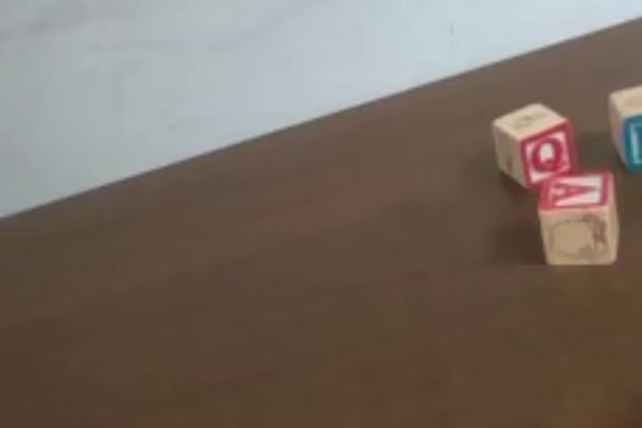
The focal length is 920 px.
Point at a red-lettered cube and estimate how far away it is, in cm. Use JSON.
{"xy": [530, 133], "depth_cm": 46.2}
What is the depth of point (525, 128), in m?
0.469
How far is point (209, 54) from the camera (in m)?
0.597
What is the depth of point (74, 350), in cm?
46.7
